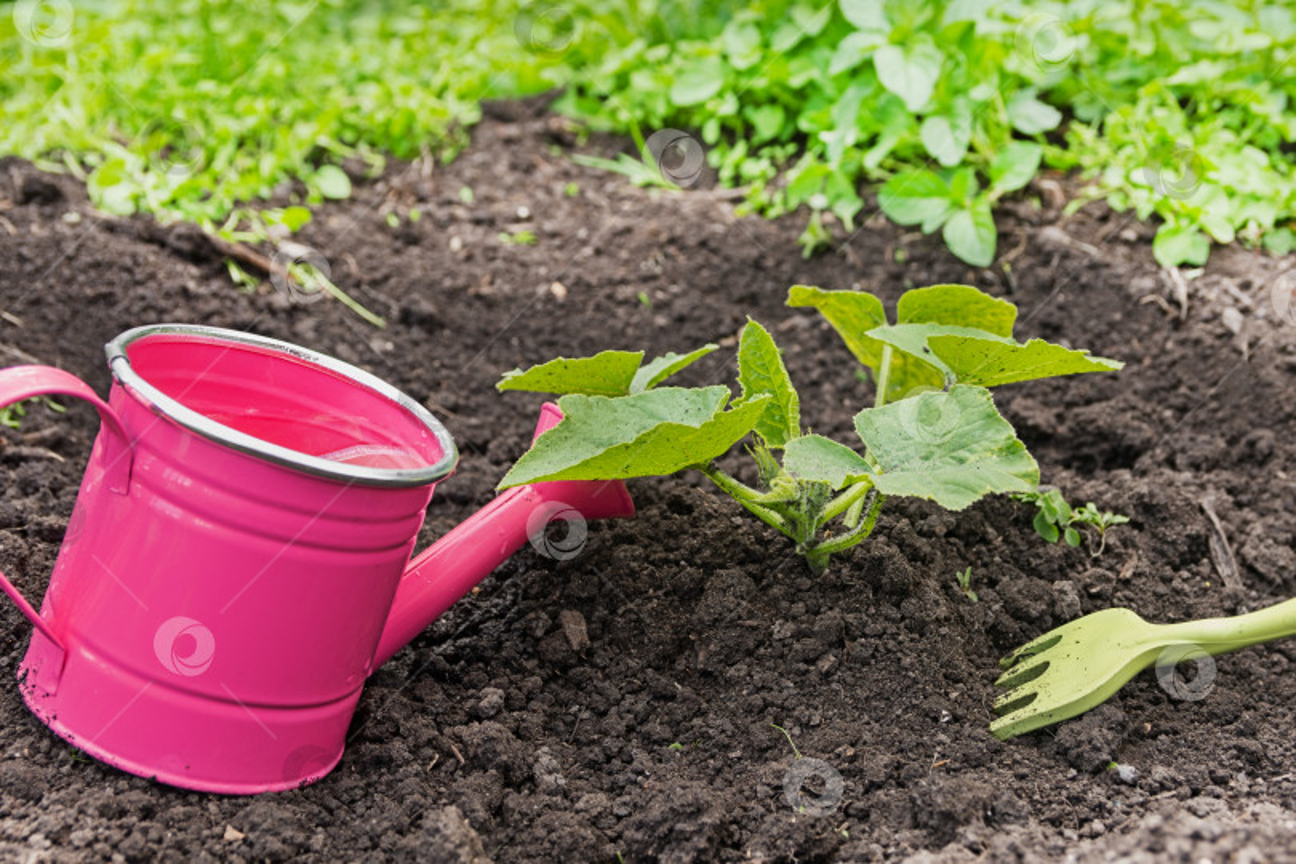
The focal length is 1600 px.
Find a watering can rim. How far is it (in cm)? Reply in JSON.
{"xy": [271, 448], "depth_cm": 53.3}
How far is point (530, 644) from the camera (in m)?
0.659
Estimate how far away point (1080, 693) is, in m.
0.606
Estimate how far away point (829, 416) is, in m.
0.815
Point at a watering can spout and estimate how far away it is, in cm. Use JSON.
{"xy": [495, 544], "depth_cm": 63.5}
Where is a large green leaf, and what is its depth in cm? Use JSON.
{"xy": [637, 434], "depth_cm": 58.7}
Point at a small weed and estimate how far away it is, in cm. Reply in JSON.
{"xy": [1069, 519], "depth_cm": 69.6}
